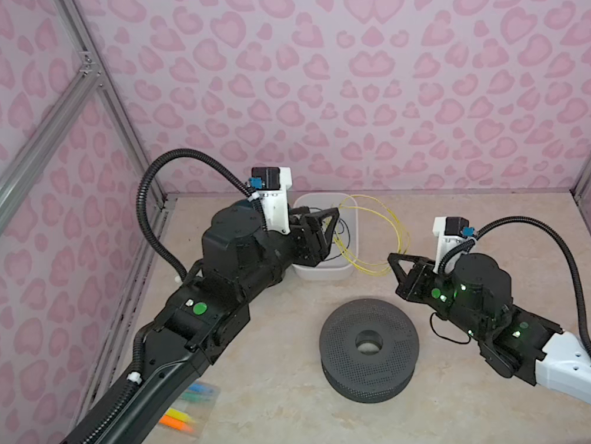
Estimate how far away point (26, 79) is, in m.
0.780
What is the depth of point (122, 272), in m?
1.104
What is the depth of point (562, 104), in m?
1.060
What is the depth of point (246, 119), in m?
1.082
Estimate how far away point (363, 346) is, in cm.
93.5
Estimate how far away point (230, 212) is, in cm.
51.5
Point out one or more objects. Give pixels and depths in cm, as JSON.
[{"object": "dark grey spool", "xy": [383, 375], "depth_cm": 83.3}, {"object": "diagonal aluminium frame bar", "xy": [64, 103], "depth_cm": 84.7}]
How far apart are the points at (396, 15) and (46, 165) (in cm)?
72.3
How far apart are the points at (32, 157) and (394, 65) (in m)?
0.729
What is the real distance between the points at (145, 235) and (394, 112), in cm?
74.8
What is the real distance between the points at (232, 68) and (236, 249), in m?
0.638
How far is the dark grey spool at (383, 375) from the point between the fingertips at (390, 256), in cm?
24.3
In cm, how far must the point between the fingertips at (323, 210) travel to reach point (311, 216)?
9.1
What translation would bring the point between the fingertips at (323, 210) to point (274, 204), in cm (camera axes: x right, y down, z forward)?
-6.0, -0.4, -9.1
